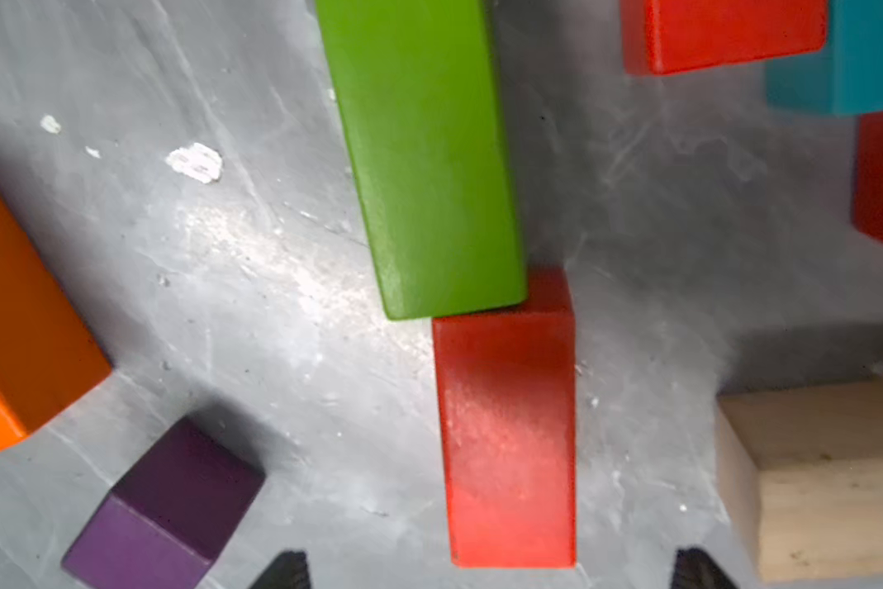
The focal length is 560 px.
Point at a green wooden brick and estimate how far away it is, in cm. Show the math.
Position in the image: (402, 18)
Edges: (349, 154), (502, 125)
Apparent size = √((502 - 349)² + (154 - 125)²) = 156 px
Real size ≈ 2.9 cm
Depth = focal length × real size / apparent size = 560 × 2.9 / 156 = 10.4 cm
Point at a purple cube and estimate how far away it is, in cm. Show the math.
Position in the image: (149, 544)
Edges: (115, 485), (216, 558)
Apparent size = √((216 - 115)² + (558 - 485)²) = 125 px
Real size ≈ 2.9 cm
Depth = focal length × real size / apparent size = 560 × 2.9 / 125 = 13.0 cm
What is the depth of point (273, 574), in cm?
9.2
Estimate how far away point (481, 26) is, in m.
0.097
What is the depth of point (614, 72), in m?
0.124
